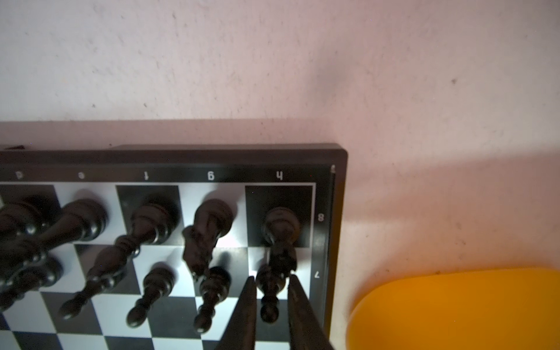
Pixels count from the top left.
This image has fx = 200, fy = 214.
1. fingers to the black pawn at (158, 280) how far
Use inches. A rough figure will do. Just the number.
2
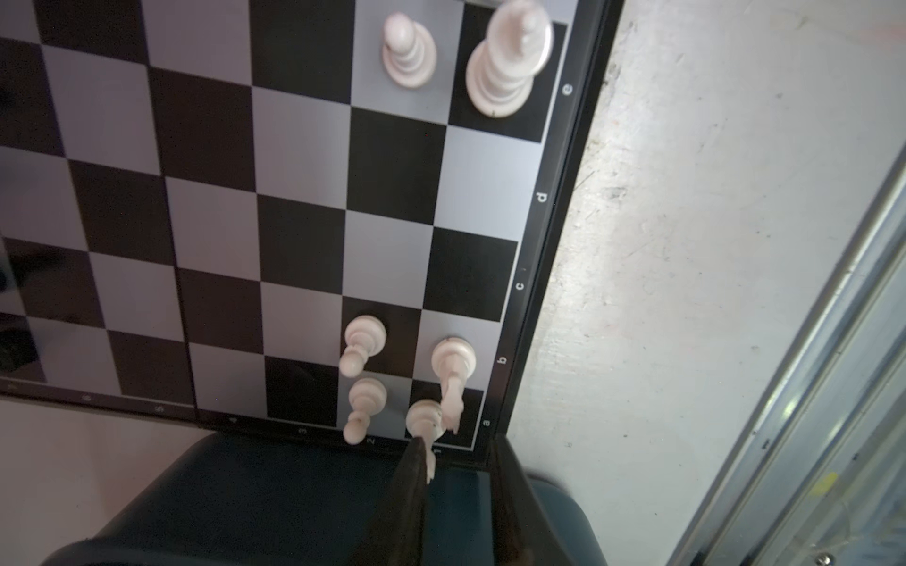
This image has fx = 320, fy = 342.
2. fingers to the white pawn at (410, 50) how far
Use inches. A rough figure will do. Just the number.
4
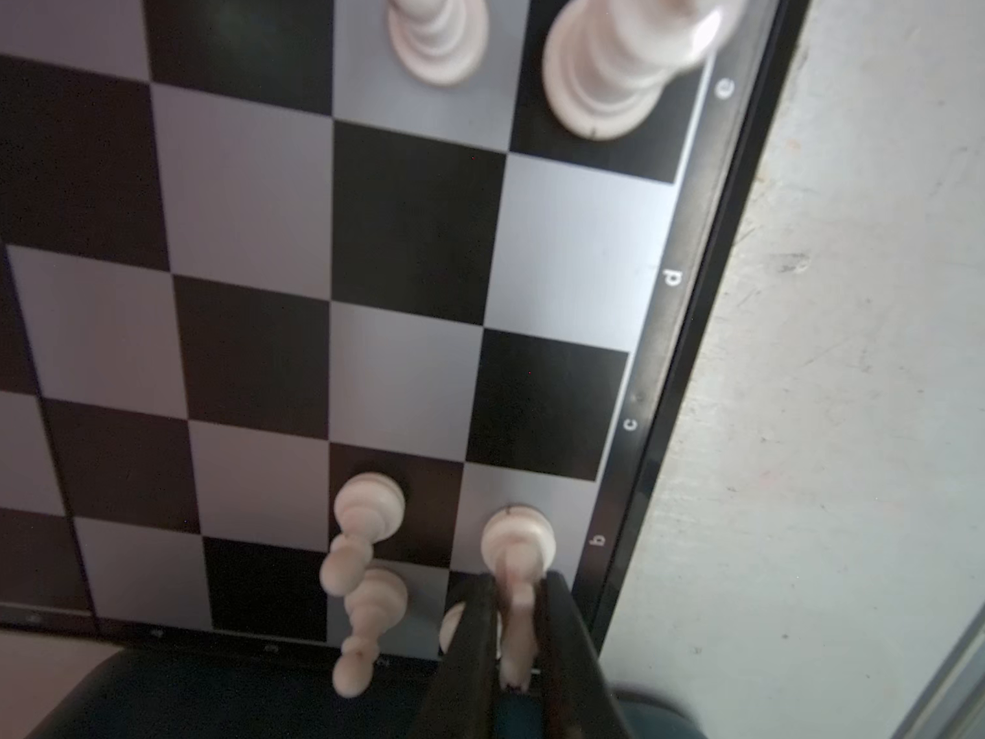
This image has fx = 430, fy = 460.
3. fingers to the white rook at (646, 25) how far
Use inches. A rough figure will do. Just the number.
4
